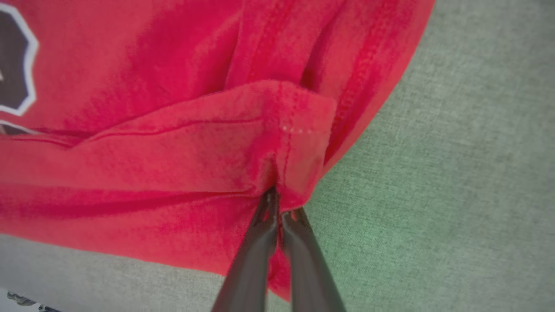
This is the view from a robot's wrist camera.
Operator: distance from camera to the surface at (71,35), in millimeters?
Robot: Along the camera's viewing axis, the surface at (71,35) is 80 millimeters out.
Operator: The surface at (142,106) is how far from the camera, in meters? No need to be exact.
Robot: The camera sees the surface at (142,106) at a depth of 0.09 meters.
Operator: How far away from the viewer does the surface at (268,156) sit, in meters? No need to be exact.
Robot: Seen from the camera, the surface at (268,156) lies at a depth of 0.08 meters.
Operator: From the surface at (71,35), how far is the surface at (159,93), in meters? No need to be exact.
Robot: From the surface at (71,35) to the surface at (159,93) it is 0.04 meters.
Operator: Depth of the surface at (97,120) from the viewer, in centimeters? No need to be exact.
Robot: Along the camera's viewing axis, the surface at (97,120) is 9 centimeters out.
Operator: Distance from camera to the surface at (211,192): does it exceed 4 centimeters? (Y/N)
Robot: Y.
